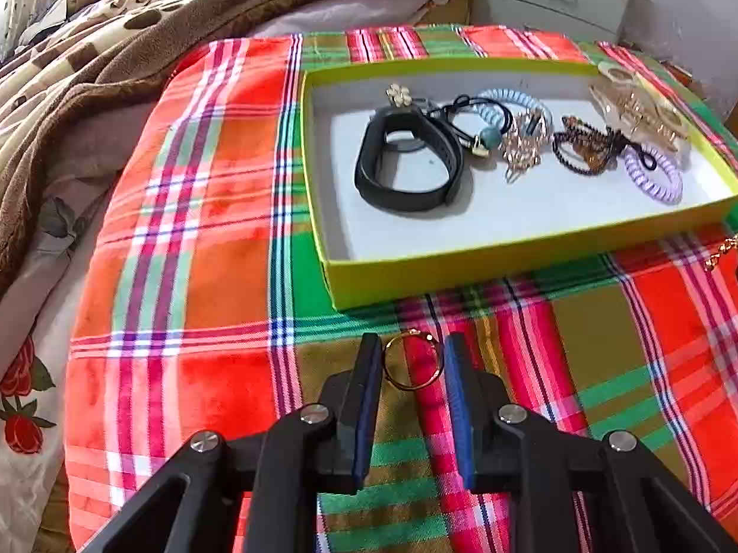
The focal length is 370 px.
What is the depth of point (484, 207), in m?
0.184
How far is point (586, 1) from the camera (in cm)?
65.3
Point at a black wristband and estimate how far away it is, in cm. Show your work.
Location: (428, 129)
Endpoints: (359, 149), (461, 172)
Size in pixels = √((461 - 359)² + (172 - 149)²) = 105 px
Actual size ≈ 5.2 cm
Depth = focal length × actual size / size in pixels = 370 × 5.2 / 105 = 18.3 cm
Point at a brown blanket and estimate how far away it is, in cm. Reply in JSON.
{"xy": [141, 16], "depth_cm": 45.6}
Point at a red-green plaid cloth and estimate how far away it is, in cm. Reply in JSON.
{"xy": [210, 322], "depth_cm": 13.7}
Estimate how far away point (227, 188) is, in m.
0.182
